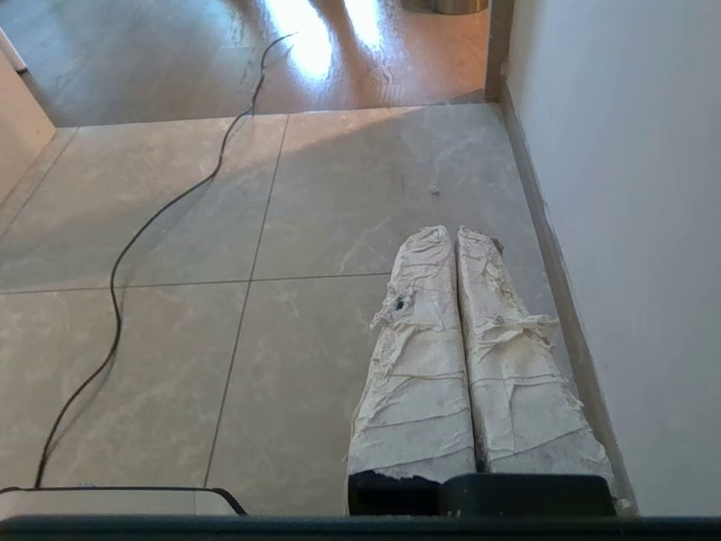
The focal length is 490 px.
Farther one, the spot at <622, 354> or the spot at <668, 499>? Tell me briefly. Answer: The spot at <622, 354>.
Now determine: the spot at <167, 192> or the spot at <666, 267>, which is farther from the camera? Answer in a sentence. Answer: The farther one is the spot at <167, 192>.
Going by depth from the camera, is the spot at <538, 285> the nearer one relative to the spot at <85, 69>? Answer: Yes
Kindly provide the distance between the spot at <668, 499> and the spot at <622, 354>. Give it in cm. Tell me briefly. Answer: approx 18.3 cm
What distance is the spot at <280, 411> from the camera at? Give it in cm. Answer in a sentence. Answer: I'd estimate 81.9 cm.
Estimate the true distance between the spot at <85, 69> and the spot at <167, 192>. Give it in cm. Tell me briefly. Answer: Straight line: 83.2 cm.
